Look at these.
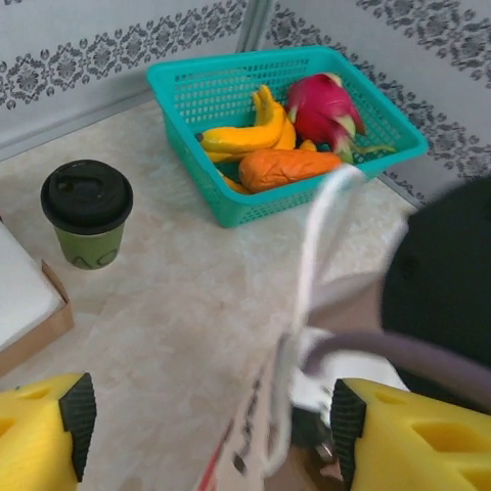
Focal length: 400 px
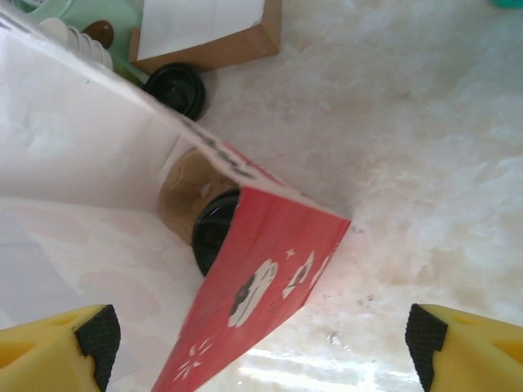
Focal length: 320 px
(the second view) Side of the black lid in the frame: left.
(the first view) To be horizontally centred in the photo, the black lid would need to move right.
